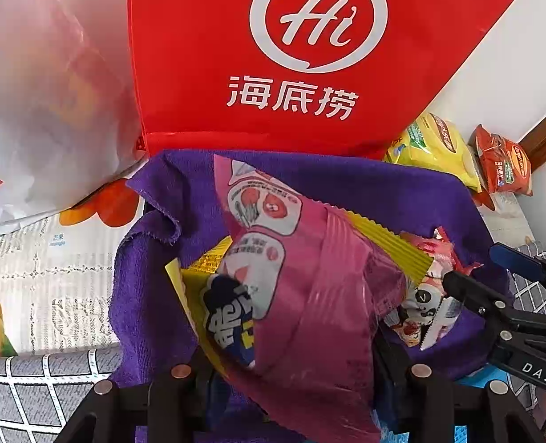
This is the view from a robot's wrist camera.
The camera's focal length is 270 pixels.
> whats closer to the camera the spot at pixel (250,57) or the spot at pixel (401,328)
spot at pixel (250,57)
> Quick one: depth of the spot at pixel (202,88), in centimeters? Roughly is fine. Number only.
17
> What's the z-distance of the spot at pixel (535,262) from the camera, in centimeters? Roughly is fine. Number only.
14
